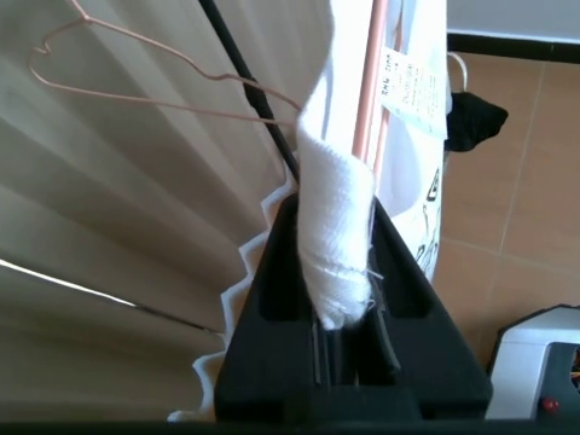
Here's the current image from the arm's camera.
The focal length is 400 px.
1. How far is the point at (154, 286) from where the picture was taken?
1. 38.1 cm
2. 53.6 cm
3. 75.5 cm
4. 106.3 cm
4
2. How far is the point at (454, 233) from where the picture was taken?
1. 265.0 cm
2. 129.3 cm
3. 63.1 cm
2
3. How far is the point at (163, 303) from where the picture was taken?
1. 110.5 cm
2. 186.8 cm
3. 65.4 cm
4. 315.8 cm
1
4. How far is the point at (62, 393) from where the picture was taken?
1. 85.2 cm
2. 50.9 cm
1
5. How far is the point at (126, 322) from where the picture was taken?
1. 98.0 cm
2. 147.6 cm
1
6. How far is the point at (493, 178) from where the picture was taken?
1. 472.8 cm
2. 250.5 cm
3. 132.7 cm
3
